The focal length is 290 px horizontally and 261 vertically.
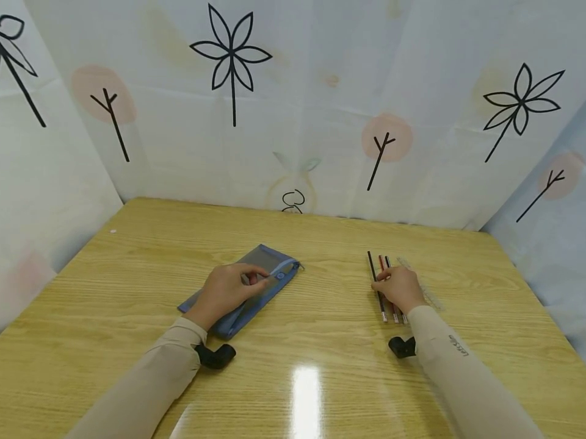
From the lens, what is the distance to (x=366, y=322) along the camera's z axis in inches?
20.84

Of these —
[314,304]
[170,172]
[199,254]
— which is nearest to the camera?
[314,304]

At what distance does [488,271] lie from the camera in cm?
66.2

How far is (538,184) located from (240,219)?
2.419 feet

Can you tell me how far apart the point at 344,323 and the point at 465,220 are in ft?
1.624

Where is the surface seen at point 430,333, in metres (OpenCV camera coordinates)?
(0.202, 0.188, 0.403)

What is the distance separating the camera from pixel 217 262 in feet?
2.085

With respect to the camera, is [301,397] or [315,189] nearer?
[301,397]

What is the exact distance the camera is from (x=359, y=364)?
468 millimetres

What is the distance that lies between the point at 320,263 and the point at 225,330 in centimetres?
25.8

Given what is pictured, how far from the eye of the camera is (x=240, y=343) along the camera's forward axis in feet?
1.635

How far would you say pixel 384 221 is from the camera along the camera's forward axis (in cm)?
79.2

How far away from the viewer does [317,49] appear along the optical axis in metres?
0.536

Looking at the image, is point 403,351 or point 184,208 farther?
point 184,208

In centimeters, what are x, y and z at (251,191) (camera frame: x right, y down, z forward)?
(-10.6, -8.0, 75.8)

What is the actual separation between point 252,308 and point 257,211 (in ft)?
1.096

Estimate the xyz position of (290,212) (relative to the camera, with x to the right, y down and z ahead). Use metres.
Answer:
(-0.004, -0.021, 0.790)

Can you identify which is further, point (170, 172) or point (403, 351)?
point (170, 172)

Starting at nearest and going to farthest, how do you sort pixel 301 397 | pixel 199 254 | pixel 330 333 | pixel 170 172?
pixel 301 397 < pixel 330 333 < pixel 199 254 < pixel 170 172

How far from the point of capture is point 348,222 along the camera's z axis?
77.5 cm

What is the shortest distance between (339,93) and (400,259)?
43.8cm

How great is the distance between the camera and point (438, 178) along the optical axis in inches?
26.49

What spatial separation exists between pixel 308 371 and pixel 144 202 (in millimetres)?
605
